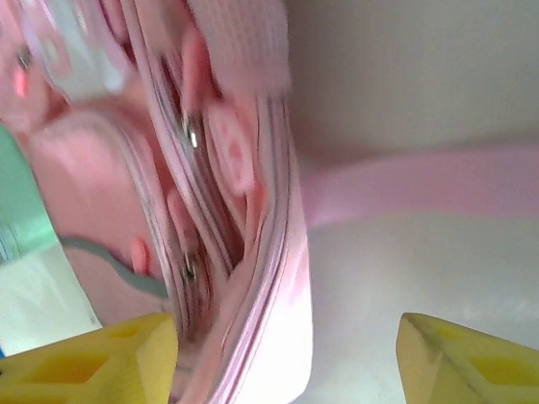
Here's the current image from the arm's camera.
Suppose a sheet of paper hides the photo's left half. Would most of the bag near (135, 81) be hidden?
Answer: Yes.
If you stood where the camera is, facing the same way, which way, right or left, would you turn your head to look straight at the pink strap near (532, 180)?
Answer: Right.
